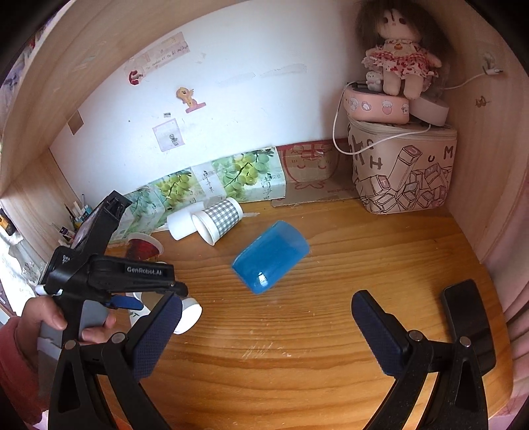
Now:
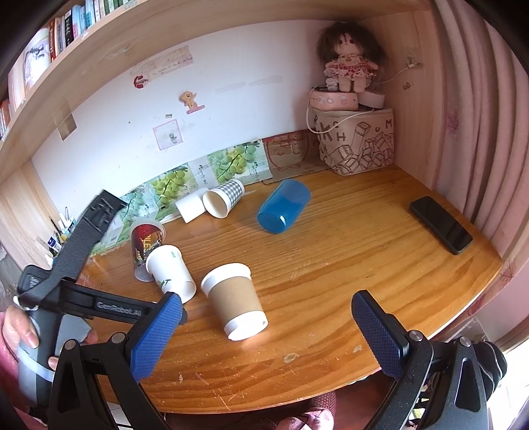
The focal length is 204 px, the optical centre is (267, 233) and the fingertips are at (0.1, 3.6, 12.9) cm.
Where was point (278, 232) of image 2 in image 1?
[254, 290]
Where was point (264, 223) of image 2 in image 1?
[239, 276]
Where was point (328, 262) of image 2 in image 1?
[292, 354]
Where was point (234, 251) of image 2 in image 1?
[203, 297]
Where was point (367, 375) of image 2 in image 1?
out of view
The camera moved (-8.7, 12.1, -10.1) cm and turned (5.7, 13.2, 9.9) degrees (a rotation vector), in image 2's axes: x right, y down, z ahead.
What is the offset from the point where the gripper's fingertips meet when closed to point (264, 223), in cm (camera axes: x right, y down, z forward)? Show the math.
Same point in image 1: (239, 276)
Lens distortion: small
Without the rotation = (239, 276) rotated by (-5.7, -13.2, -9.9) degrees = (198, 310)
Shift in y = 310 - 223 = 87 px
Pixels from centre = 310 - 233 = 77 px
Depth = (focal length * move down - pixels from centre * move ahead) / shift = (204 * 12.1 - 77 * (-10.1)) / 87 = (2468.4 - (-777.7)) / 87 = 3246.1 / 87 = 37.3 cm
Right of the camera ≈ -0.7 cm
Down from the camera ≈ -1.7 cm
Offset = (right, down, depth) - fingertips = (-0.7, -1.7, 37.3) - (0.1, 3.6, 12.9) = (-0.8, -5.3, 24.4) cm
If I closed now, would that point be between the fingertips? no
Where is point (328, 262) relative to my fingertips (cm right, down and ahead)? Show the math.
Same point in image 1: (292, 354)
Lens distortion: too large to triangulate
Depth ≈ 30.7 cm
Right of the camera ≈ 9.6 cm
Down from the camera ≈ 4.5 cm
Offset = (right, down, depth) - fingertips = (9.6, 4.5, 30.7) - (0.1, 3.6, 12.9) = (9.5, 0.9, 17.8) cm
If I closed now, would that point be between the fingertips? no
